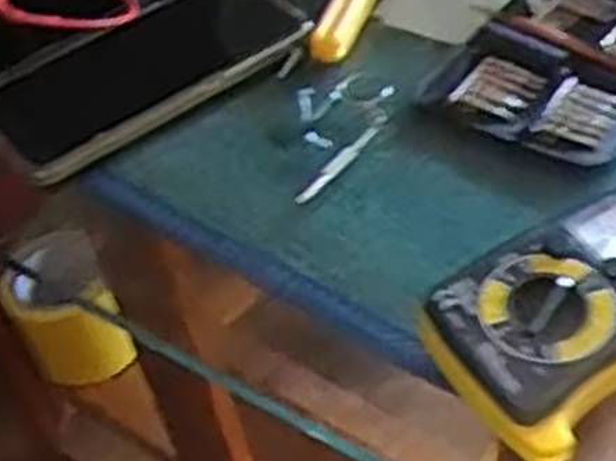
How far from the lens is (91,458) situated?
1119 mm

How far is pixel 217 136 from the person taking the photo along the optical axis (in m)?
0.488

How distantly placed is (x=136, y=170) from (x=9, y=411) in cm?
77.4

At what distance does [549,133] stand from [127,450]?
76.2cm

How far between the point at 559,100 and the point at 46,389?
693 millimetres

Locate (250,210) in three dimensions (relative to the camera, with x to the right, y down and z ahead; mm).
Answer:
(-25, -9, 457)

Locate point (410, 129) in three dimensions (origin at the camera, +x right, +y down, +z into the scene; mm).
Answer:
(49, -48, 485)

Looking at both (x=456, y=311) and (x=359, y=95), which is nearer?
(x=456, y=311)

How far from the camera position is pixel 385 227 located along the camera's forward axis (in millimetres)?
449

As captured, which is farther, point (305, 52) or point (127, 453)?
point (127, 453)

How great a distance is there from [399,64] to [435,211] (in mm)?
99

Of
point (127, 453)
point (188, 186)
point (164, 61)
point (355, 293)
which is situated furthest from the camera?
point (127, 453)

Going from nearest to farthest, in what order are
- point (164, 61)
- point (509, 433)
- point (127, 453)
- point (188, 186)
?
point (509, 433) → point (188, 186) → point (164, 61) → point (127, 453)

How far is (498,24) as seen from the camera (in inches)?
20.14

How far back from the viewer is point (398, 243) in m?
0.440

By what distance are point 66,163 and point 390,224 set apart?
5.75 inches

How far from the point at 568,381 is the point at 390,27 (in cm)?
25.9

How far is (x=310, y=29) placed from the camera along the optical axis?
19.85 inches

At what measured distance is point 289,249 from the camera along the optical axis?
0.443 m

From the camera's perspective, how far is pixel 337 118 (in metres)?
0.489

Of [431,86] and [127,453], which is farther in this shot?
[127,453]

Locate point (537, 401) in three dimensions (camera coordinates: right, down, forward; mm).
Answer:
(78, 58, 338)

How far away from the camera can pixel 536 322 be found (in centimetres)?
35.7
